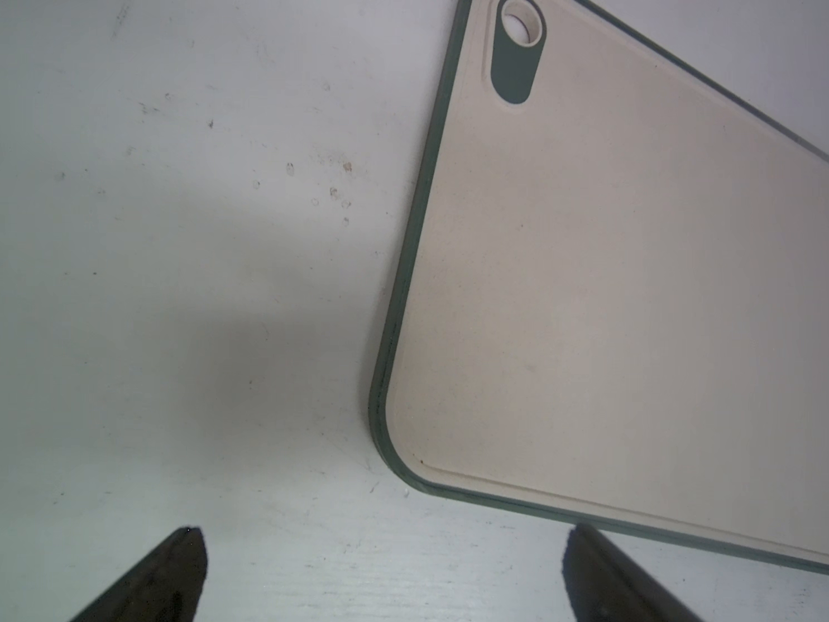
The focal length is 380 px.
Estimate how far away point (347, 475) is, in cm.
16.7
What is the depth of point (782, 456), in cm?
24.1
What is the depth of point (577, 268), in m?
0.209
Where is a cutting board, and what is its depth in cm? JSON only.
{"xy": [640, 350], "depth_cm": 21.6}
